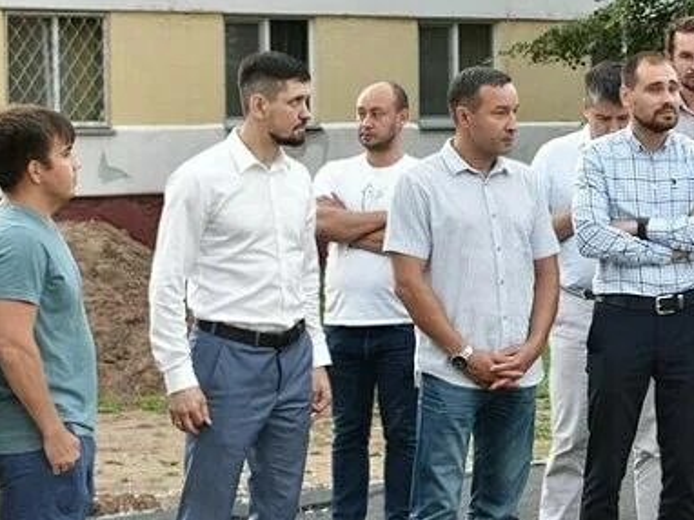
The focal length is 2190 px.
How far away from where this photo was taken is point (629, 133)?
7.83 metres

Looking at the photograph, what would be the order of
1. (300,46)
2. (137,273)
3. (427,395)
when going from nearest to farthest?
1. (427,395)
2. (137,273)
3. (300,46)

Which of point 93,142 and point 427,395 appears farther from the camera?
point 93,142

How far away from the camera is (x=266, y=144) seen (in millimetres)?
7101

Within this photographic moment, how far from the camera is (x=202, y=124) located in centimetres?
2794

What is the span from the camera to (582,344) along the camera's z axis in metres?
8.68

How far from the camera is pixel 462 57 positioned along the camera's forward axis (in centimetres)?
3017

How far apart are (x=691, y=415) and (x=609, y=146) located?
1000 mm

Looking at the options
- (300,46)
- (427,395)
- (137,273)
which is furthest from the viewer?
(300,46)

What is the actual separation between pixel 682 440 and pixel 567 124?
23.9 m

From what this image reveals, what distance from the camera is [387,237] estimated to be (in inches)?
289

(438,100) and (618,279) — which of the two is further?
(438,100)

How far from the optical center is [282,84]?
23.1 feet

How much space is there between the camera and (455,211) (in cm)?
734

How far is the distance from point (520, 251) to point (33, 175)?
6.18ft

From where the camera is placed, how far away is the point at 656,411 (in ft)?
25.6

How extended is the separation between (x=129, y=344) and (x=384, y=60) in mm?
10917

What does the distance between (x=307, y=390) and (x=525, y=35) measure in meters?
23.7

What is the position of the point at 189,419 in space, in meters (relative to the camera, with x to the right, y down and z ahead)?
(-0.49, 0.50, 6.88)

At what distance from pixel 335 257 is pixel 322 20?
19408 millimetres

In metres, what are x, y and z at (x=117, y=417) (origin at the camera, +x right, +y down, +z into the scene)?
(-1.64, 1.12, 15.77)

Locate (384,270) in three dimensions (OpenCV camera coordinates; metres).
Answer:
(0.16, 0.04, 9.24)

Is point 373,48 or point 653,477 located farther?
point 373,48
